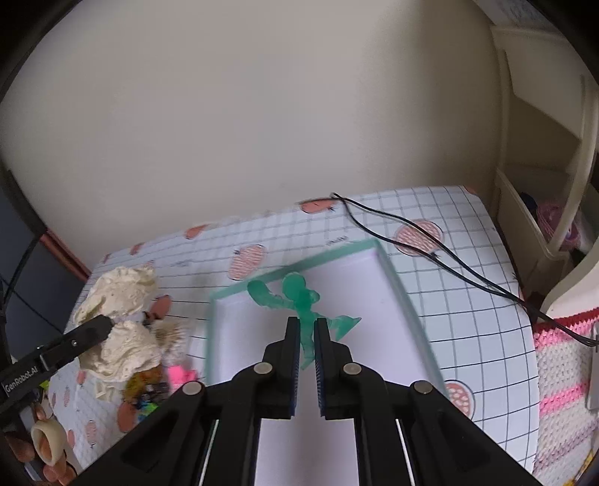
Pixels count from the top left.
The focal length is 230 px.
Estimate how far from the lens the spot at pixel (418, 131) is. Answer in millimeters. Roughly 300 mm.
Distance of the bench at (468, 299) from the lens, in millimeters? Roughly 201 mm.
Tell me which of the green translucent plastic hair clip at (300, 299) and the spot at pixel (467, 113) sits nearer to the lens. The green translucent plastic hair clip at (300, 299).
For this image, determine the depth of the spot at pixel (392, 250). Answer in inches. Roughly 10.9 in.
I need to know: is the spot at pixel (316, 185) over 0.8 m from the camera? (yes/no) No.
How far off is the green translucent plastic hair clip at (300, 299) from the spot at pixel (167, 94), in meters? Roughly 0.441 m.
